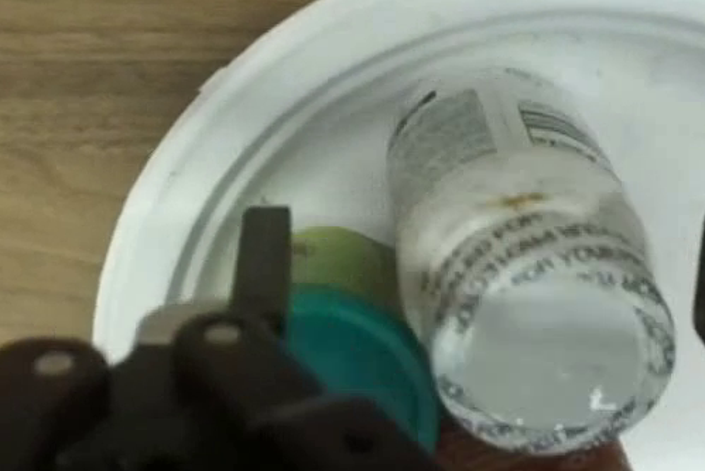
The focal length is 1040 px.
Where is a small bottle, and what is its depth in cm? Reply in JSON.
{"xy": [540, 323], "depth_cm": 16.6}
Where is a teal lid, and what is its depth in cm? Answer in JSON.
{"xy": [358, 348], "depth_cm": 19.9}
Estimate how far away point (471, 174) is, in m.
0.187
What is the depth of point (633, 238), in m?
0.178
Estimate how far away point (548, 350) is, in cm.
16.7
